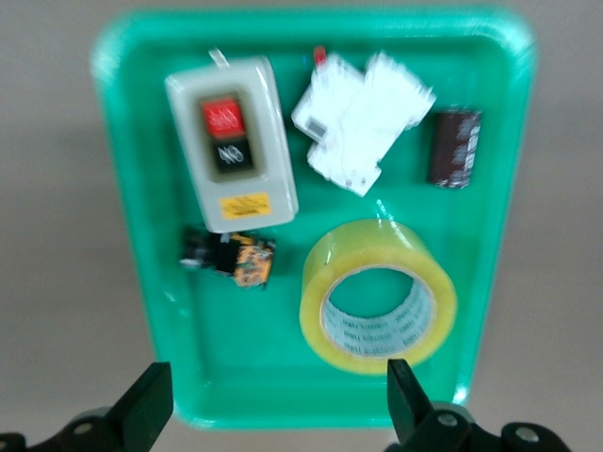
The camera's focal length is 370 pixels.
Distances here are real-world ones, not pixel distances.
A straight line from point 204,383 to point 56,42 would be 0.294 m long.
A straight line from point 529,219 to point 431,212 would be 0.078 m long.
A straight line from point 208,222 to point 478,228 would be 0.189 m long.
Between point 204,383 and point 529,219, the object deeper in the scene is point 204,383.
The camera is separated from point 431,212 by 0.279 m.
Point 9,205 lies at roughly 0.279 m from the camera.
